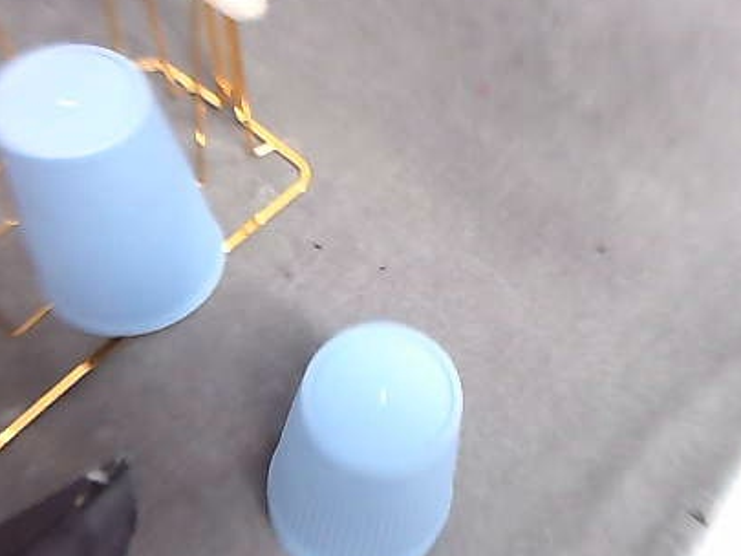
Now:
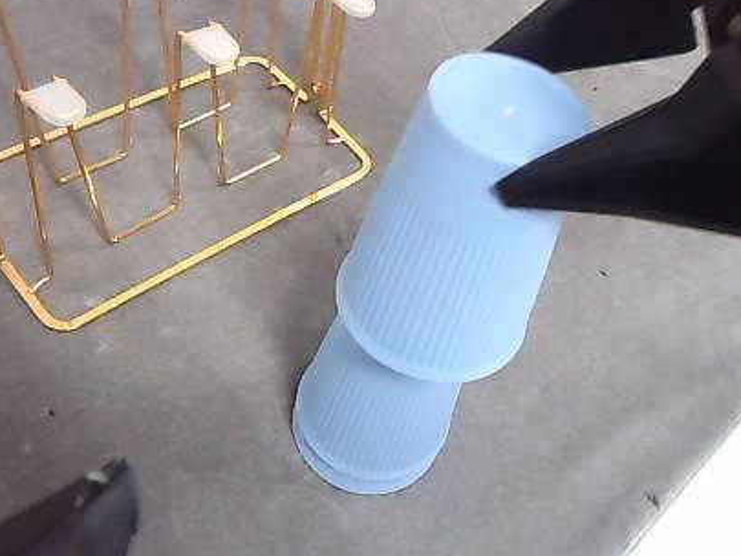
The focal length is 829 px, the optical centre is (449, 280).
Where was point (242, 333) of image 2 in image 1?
[193, 416]
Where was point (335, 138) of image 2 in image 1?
[262, 145]
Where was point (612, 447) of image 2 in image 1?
[642, 462]
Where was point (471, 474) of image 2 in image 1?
[486, 533]
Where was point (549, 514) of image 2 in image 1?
out of view
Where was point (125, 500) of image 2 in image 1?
on the gripper
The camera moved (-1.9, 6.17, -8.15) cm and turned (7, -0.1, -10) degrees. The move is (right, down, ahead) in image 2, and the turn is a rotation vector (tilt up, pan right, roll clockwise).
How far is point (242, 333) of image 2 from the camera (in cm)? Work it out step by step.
In image 1: (193, 416)
Lens distortion: small
With the camera's turn undone = (193, 416) rotated by (-7, 0.1, 10) degrees = (159, 474)
Parallax in y = 474 − 333 = 141 px
Pixels from centre = 474 − 280 = 194 px
Depth = (focal length × move down − pixels from centre × move ahead) / parallax = (829 × 6.17 − 194 × (-8.15)) / 141 = (5114.93 − (-1581.1)) / 141 = 6696.03 / 141 = 47.5 cm
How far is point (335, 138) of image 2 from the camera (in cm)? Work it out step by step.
In image 1: (262, 145)
Lens distortion: small
With the camera's turn undone = (262, 145) rotated by (-7, 0.1, 10) degrees = (283, 217)
Parallax in y = 217 − 138 = 79 px
Pixels from centre = 217 − 280 = -63 px
Depth = (focal length × move down − pixels from centre × move ahead) / parallax = (829 × 6.17 − (-63) × (-8.15)) / 79 = (5114.93 − 513.45) / 79 = 4601.48 / 79 = 58.2 cm
